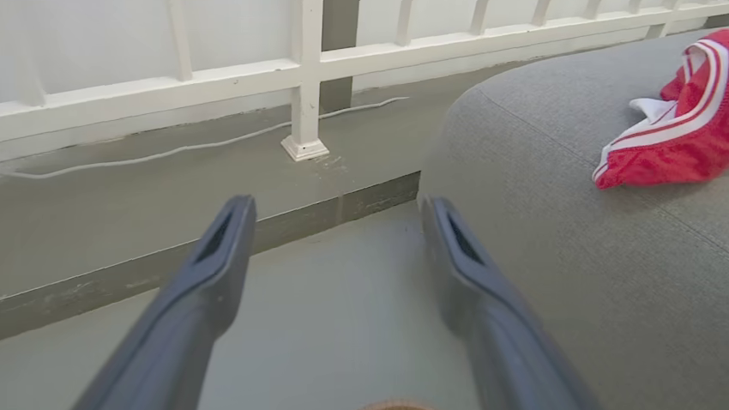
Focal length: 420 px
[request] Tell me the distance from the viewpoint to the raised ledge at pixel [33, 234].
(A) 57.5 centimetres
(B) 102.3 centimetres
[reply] (A)
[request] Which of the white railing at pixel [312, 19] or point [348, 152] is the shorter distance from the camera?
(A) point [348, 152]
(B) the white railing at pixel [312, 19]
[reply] (B)
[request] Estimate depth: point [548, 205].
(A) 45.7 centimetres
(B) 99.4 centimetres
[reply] (A)
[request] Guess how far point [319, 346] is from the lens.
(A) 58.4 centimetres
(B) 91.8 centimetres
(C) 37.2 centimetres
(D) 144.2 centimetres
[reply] (A)
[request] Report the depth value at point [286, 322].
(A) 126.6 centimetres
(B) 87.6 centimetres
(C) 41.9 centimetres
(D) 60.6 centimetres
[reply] (D)
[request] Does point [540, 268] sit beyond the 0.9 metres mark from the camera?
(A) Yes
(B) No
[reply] (B)
